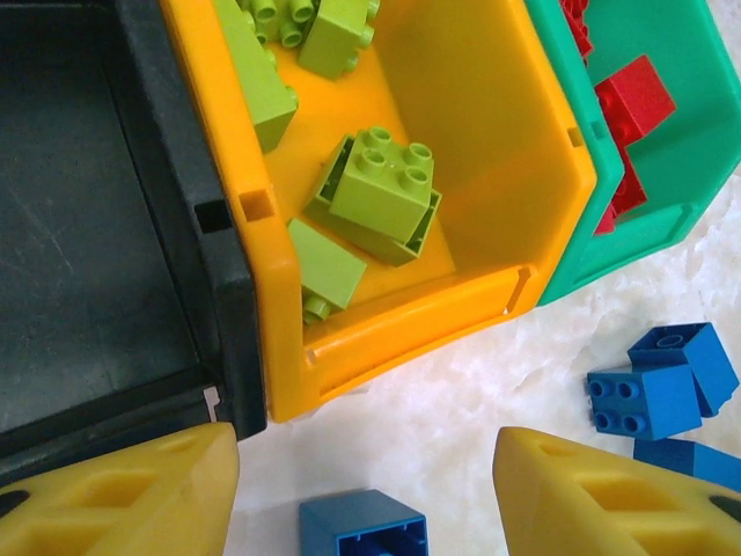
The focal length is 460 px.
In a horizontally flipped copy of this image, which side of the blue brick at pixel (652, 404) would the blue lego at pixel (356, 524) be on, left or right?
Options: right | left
right

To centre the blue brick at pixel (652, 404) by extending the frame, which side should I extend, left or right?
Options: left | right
right

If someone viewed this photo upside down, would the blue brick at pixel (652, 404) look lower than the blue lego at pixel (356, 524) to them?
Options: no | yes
yes

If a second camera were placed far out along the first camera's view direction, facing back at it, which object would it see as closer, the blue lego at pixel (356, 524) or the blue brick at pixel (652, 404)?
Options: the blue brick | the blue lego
the blue brick

